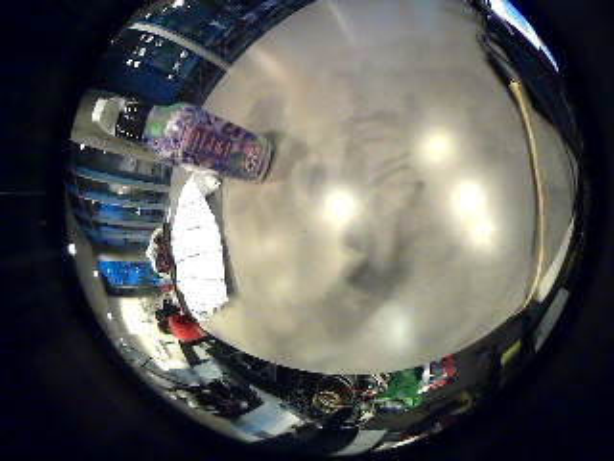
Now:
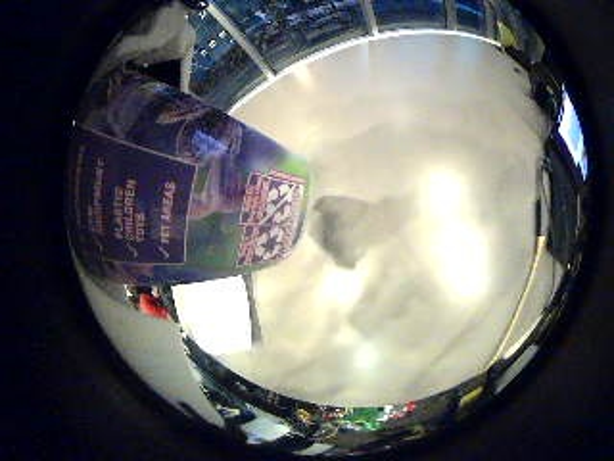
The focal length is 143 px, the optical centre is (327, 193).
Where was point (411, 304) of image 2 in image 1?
[349, 173]
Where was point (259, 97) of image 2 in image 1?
[220, 85]
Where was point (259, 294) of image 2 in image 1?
[227, 230]
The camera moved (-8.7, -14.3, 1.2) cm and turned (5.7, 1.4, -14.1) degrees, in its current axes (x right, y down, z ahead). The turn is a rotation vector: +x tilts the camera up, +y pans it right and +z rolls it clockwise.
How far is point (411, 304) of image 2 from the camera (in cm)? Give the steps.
Same point in image 1: (349, 173)
Lens distortion: too large to triangulate
Depth by eye ~ 13.8 cm
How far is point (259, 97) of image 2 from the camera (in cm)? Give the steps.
Same point in image 1: (220, 85)
Lens distortion: too large to triangulate
Depth by eye ~ 43.3 cm
